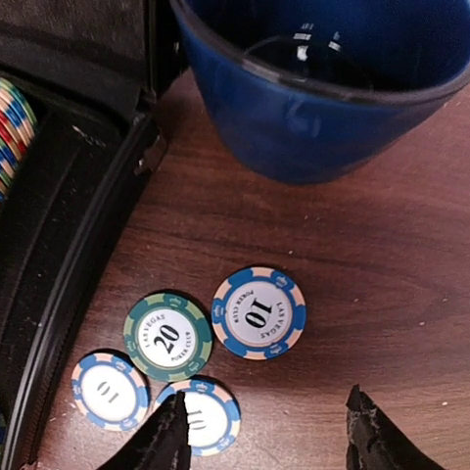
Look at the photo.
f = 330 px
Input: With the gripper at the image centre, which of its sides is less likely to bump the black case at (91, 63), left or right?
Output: right
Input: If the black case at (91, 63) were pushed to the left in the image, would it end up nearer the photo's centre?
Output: no
